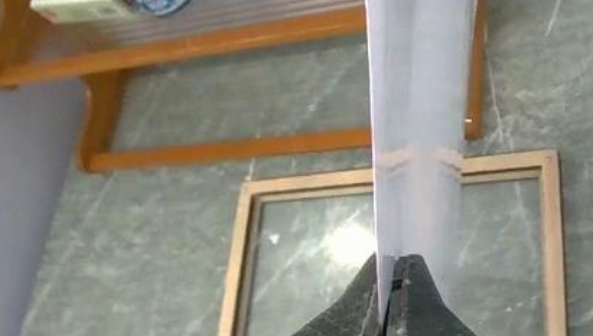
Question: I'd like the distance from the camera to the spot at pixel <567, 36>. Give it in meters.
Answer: 0.595 meters or so.

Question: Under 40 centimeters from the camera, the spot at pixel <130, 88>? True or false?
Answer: False

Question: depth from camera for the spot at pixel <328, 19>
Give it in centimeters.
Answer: That's 54.8 centimeters.

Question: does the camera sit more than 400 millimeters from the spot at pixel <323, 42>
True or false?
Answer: True

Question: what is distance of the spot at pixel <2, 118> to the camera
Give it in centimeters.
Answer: The spot at pixel <2, 118> sits about 82.5 centimeters away.

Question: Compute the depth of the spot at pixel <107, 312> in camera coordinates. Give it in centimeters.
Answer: It's about 74.3 centimeters away.

